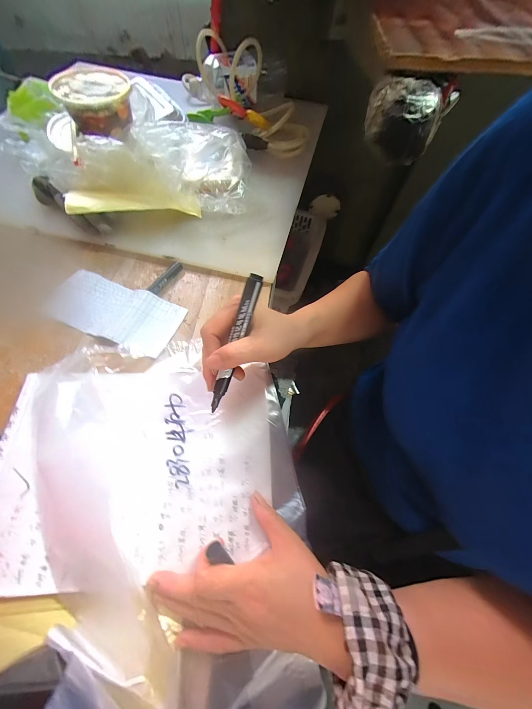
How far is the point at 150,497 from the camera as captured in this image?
0.859 ft

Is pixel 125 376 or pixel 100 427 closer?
pixel 100 427

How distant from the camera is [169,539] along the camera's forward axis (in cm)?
24.9

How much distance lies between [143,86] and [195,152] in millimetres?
296

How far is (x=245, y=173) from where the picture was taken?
462mm

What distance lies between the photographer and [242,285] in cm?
41.2

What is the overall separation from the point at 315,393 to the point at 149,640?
0.981 meters

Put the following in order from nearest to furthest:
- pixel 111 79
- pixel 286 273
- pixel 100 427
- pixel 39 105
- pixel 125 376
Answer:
pixel 100 427 < pixel 125 376 < pixel 111 79 < pixel 39 105 < pixel 286 273

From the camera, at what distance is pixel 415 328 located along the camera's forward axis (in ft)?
0.776

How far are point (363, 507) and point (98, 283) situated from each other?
1.849 ft

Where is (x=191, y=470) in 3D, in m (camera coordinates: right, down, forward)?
(-0.080, 0.124, 0.273)

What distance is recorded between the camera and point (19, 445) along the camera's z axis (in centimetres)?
27.5

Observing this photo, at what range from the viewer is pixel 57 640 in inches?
7.55

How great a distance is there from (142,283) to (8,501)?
305mm

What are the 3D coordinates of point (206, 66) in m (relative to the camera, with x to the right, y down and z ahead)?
(-0.130, -0.632, 0.562)

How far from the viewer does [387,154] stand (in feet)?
1.142

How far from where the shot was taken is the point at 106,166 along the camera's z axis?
1.289 ft

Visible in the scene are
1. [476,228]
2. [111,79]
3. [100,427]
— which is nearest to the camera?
[476,228]

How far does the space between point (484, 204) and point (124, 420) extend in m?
0.373

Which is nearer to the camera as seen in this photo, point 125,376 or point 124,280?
point 125,376

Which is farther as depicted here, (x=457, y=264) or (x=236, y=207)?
(x=236, y=207)

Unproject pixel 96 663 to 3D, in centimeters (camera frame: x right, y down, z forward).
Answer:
(-12.3, 22.5, 18.7)

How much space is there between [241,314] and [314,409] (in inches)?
38.05
